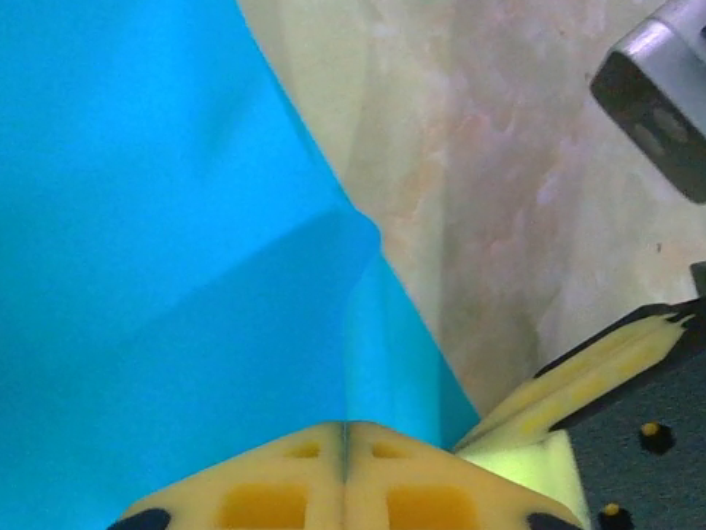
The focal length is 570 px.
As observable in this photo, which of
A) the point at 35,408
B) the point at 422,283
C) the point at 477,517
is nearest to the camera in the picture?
the point at 477,517

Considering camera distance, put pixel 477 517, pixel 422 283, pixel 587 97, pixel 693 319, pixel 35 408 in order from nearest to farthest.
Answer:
pixel 477 517 → pixel 35 408 → pixel 693 319 → pixel 422 283 → pixel 587 97

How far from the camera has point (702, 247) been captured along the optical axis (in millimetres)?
247

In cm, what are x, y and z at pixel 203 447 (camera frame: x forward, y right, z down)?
(11.1, -2.9, 3.5)

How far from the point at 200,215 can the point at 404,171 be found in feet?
0.196

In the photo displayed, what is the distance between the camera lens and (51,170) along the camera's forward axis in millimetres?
103

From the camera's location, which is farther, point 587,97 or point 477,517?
point 587,97

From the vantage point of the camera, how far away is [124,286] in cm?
10.7

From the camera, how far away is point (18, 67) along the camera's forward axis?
0.333 ft

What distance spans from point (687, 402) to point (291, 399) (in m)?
0.076

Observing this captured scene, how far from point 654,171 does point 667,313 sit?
120 mm

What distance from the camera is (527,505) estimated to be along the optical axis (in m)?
0.067

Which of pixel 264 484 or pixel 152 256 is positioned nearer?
pixel 264 484

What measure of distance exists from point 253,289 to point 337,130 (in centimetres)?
4.7

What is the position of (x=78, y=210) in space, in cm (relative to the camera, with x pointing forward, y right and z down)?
(10.4, -5.1, -1.0)

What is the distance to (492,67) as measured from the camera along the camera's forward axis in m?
0.184

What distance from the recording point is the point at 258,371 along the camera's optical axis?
0.120 metres

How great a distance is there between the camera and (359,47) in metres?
0.152

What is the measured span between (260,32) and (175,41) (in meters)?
0.022

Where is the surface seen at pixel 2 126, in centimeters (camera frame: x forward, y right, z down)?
(9.9, -6.3, -2.5)

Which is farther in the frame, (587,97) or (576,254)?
(587,97)

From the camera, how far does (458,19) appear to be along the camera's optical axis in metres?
0.179

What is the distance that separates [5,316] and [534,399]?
114mm
